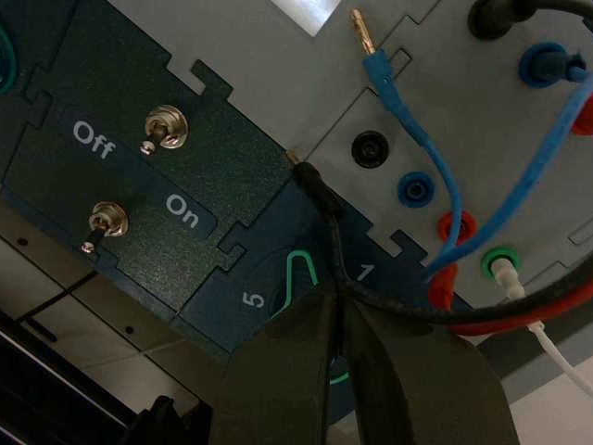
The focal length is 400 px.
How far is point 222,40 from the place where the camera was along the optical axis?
140 mm

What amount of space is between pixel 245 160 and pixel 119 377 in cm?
39.4

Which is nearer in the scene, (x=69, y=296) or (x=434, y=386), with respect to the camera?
(x=434, y=386)

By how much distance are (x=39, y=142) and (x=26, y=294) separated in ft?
1.118

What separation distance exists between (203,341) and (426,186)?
131mm

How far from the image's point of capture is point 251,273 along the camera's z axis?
177mm

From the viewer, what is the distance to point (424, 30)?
0.126 m

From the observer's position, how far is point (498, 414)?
0.222ft

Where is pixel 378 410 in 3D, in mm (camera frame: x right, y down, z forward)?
(22, 50, 103)

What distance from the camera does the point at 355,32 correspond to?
0.429 ft

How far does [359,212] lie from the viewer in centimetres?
15.5

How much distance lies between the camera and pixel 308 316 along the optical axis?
0.332ft

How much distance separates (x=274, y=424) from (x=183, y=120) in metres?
0.120

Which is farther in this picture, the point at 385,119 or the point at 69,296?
the point at 69,296

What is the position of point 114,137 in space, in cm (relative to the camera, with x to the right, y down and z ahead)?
(-7.4, -3.5, 16.4)

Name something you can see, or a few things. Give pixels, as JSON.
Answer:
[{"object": "patch wires", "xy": [551, 144]}]

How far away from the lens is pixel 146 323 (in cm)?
46.2
